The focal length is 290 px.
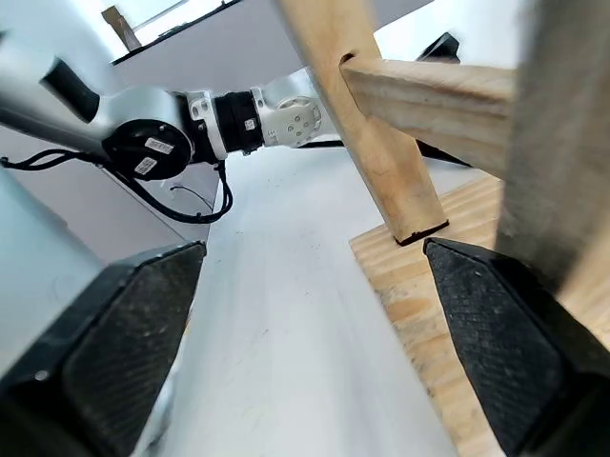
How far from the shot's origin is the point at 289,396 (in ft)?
0.632

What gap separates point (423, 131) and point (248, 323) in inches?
8.08

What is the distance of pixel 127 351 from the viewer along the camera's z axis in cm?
6.0

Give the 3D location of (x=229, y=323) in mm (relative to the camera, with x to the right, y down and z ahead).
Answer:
(-73, 76, 260)

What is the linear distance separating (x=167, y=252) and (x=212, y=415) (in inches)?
7.05

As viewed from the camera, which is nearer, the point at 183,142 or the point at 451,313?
the point at 451,313

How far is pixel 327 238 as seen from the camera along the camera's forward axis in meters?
0.283

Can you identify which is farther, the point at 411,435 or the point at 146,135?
the point at 146,135

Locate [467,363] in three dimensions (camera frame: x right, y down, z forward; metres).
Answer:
(0.041, 0.033, 0.076)

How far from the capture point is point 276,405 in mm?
192

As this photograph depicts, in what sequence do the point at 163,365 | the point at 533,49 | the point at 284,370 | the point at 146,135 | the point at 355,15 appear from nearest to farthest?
1. the point at 533,49
2. the point at 163,365
3. the point at 355,15
4. the point at 284,370
5. the point at 146,135

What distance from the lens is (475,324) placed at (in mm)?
71

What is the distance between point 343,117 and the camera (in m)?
0.176

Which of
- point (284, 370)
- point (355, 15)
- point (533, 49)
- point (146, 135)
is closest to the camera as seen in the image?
point (533, 49)

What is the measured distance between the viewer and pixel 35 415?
0.046 m

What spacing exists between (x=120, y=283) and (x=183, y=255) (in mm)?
24

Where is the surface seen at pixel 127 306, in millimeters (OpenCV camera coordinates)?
(-39, 14, 61)

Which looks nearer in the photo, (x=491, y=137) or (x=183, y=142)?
(x=491, y=137)

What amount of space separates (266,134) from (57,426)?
29.6 centimetres

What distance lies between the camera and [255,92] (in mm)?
307

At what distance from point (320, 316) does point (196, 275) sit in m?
0.148

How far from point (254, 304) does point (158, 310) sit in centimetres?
19.7

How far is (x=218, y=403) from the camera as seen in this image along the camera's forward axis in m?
0.211
